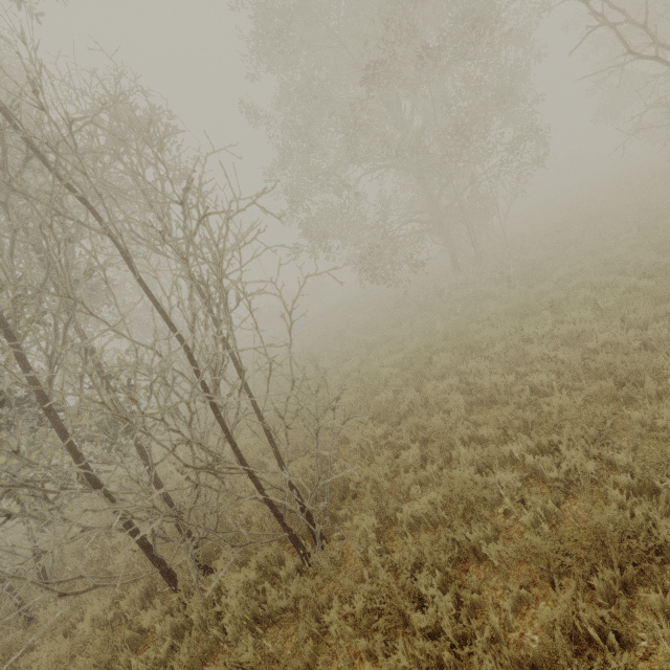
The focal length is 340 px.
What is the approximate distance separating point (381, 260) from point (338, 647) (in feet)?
43.1

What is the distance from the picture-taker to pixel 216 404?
4230mm

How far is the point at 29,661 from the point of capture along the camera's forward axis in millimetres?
4984

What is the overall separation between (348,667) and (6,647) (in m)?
5.78

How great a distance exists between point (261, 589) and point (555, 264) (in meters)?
12.7

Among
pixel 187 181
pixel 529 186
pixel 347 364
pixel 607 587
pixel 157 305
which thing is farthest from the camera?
pixel 529 186

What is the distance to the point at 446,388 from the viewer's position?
6.91 m

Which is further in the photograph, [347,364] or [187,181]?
[347,364]

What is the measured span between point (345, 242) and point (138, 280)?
40.0 feet

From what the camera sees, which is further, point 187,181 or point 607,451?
point 607,451

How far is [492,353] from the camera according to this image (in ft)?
23.9

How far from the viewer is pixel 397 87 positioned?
11109 millimetres

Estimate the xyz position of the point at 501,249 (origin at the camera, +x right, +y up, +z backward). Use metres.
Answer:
(9.12, 4.66, -18.30)

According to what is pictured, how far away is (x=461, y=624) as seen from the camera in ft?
9.82

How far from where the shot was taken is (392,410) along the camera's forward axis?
22.3 ft

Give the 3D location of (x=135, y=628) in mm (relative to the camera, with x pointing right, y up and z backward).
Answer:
(-2904, -4277, -4879)

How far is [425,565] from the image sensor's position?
356 cm

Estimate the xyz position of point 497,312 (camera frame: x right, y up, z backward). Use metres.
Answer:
(4.32, 0.60, -8.90)

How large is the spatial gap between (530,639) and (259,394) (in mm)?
10860

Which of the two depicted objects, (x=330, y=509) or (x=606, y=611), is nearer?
(x=606, y=611)

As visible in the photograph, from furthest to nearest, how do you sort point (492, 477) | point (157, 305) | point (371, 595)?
point (492, 477), point (157, 305), point (371, 595)

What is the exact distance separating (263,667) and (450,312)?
10.8 meters

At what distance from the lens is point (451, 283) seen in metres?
15.3
